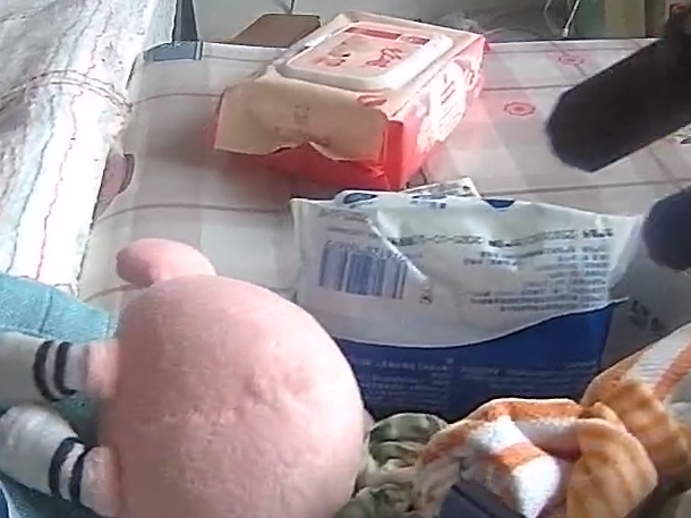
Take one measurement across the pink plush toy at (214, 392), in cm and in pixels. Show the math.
True size ≈ 9.1 cm
Edges: (96, 514), (298, 307)
Size in pixels = sqrt((298 - 96)^2 + (514 - 307)^2) = 289 px
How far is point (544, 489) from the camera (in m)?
0.22
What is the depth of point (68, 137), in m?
0.47
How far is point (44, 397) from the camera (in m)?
0.26
